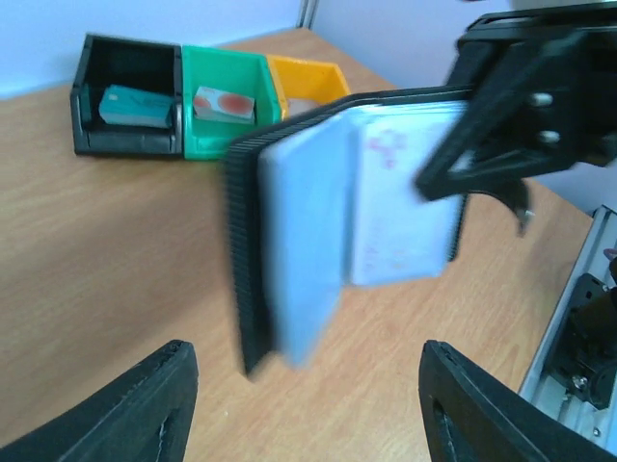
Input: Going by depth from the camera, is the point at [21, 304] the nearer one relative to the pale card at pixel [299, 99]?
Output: Yep.
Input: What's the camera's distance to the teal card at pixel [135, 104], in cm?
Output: About 52.0cm.
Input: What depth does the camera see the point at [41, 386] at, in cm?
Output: About 30.6cm.
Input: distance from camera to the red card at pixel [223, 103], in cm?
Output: About 56.0cm.
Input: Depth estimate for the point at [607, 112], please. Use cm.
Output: About 16.7cm.
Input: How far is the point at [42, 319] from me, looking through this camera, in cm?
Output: About 33.8cm.
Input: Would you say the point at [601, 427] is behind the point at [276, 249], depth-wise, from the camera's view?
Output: Yep.
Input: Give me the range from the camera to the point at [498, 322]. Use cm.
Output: About 45.5cm.
